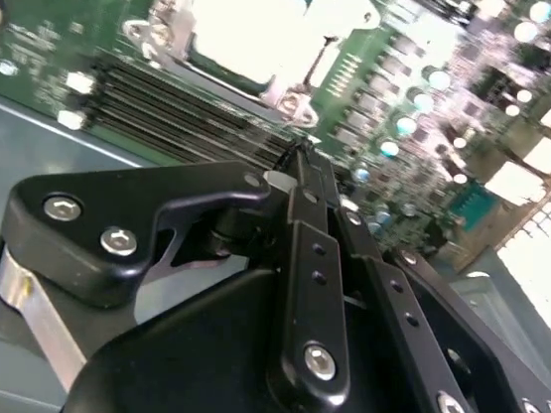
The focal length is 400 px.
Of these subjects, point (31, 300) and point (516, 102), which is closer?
point (31, 300)

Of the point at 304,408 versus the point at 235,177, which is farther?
the point at 235,177

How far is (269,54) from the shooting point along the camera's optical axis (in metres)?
0.183

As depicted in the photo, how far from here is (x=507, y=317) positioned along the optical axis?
0.180 m

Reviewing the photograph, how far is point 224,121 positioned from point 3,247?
0.143 metres

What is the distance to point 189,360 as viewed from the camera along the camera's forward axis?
64 millimetres

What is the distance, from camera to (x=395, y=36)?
0.183 m

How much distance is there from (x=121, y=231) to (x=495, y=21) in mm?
192

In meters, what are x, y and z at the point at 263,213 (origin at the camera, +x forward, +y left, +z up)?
(0.114, 0.003, -0.002)

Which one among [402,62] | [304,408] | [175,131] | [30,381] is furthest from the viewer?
[175,131]

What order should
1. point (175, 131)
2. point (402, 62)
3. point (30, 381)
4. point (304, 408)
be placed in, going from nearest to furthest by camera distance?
point (304, 408) → point (30, 381) → point (402, 62) → point (175, 131)

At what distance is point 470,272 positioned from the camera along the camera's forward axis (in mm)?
218

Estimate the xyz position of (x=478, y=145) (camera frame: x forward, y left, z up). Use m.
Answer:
(0.213, -0.111, 0.034)

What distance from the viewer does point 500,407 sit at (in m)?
0.082

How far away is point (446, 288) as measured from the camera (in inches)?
4.49

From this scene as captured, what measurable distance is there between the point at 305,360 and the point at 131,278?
1.35 inches

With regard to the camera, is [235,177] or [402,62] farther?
[402,62]

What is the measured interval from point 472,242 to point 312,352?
0.189 metres

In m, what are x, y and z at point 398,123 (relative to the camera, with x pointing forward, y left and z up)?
(0.200, -0.063, 0.043)

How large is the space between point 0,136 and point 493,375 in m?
0.215

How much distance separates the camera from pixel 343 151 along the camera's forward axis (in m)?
0.216

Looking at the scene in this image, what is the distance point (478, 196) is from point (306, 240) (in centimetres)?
16.7

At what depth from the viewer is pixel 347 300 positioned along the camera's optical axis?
0.095 meters
